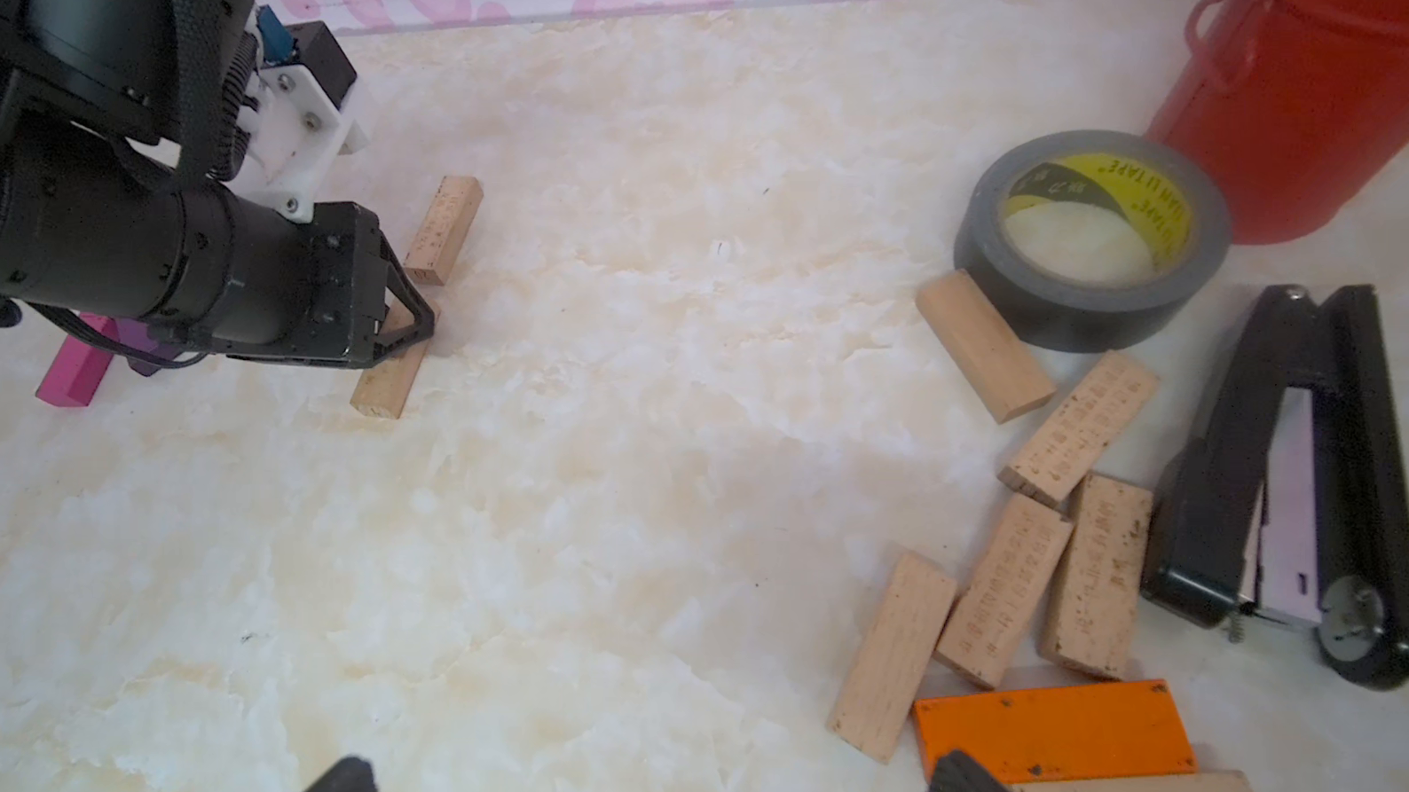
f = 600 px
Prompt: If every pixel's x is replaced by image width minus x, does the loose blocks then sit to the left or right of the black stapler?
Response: right

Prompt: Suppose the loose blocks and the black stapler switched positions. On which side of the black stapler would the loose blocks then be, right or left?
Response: right

